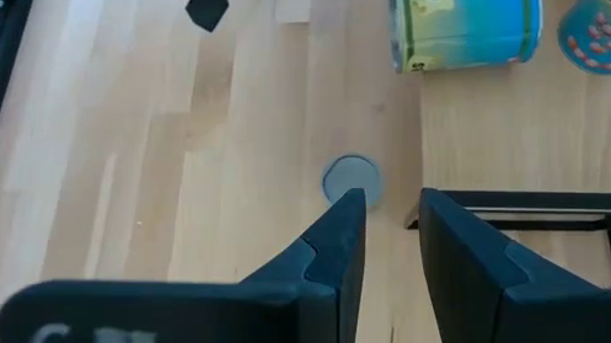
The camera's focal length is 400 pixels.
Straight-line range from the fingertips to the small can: 31.8 cm.
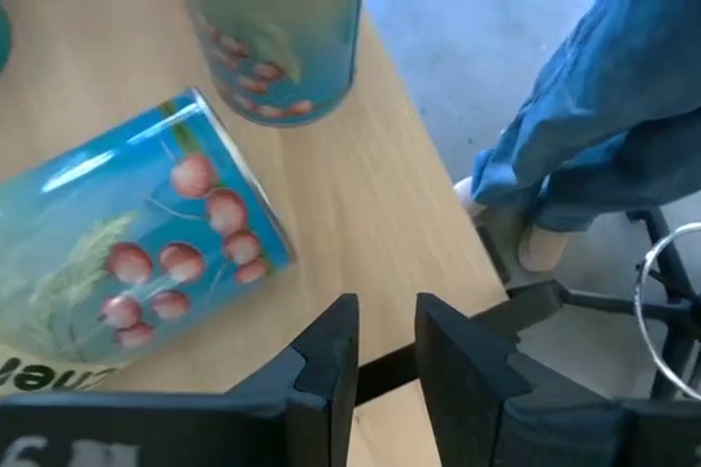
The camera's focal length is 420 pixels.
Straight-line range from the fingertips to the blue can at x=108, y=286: 7.5 cm.
